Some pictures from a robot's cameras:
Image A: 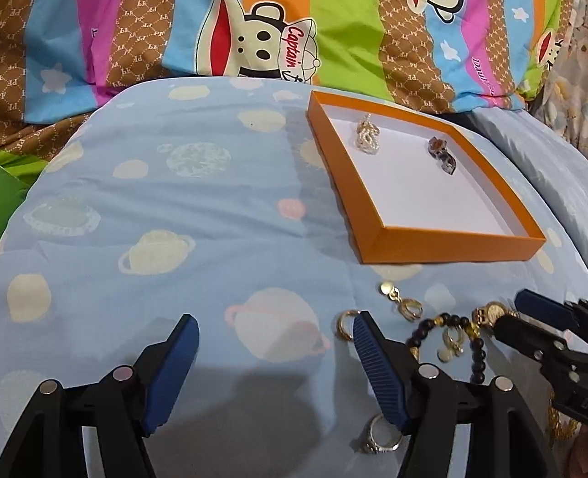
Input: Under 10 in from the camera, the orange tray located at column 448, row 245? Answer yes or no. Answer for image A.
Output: yes
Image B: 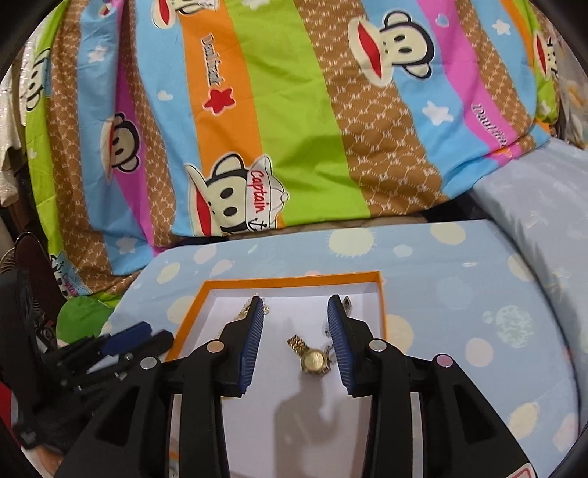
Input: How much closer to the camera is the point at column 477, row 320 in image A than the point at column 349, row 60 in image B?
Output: 6.9 in
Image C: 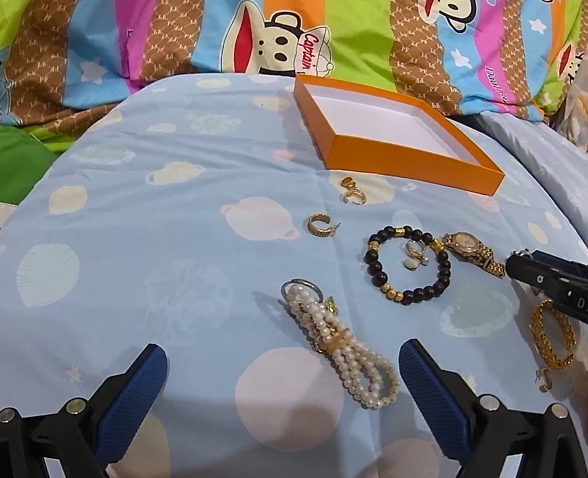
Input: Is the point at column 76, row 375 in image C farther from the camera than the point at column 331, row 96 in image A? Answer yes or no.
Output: no
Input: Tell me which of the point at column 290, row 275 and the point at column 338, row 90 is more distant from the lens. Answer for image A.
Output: the point at column 338, row 90
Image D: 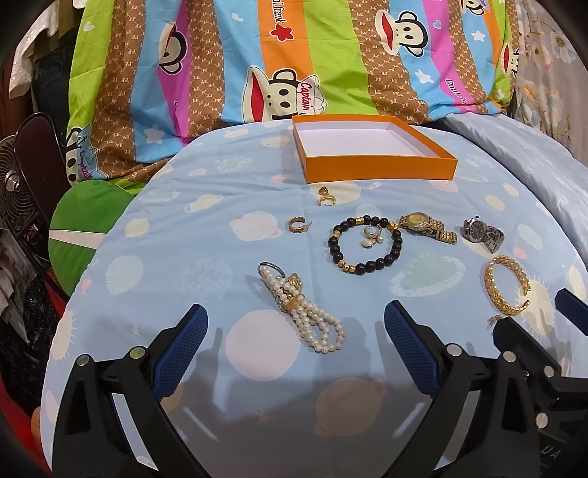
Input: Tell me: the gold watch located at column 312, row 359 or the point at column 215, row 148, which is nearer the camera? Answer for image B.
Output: the gold watch located at column 312, row 359
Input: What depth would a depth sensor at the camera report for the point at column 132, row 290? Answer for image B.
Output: approximately 14.1 in
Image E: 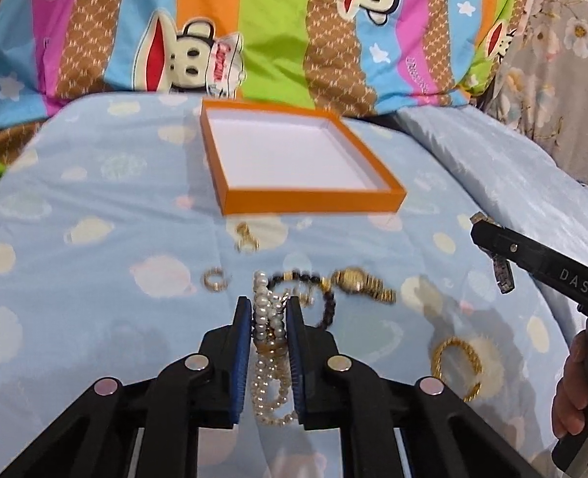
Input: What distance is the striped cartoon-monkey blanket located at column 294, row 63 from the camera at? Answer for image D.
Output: approximately 18.3 in
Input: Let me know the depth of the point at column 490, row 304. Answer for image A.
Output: approximately 6.3 in
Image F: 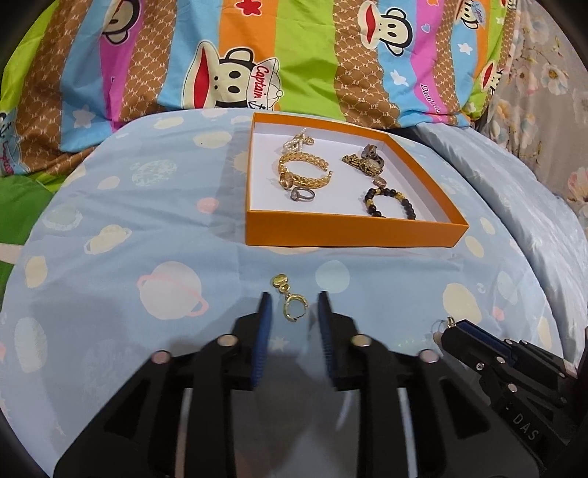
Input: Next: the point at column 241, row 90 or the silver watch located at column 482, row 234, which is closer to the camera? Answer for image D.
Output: the silver watch located at column 482, row 234
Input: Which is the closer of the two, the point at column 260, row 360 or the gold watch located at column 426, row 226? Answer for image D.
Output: the point at column 260, row 360
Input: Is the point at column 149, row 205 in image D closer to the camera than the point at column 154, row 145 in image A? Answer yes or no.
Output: no
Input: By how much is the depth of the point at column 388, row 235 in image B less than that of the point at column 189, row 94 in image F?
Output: 2.9 in
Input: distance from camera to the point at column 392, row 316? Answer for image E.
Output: approximately 9.3 in
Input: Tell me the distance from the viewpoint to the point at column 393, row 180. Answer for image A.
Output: approximately 9.4 in
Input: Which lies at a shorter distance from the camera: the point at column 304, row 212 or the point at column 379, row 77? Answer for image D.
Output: the point at column 304, row 212
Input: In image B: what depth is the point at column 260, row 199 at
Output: approximately 16.9 in
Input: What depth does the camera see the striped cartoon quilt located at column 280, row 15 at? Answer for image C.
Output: approximately 17.1 in
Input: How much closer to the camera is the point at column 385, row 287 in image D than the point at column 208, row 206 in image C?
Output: 1.4 in
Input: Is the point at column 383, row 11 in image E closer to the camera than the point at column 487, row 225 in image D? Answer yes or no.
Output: no
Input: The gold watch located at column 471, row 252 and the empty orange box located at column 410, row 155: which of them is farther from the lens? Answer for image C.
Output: the empty orange box
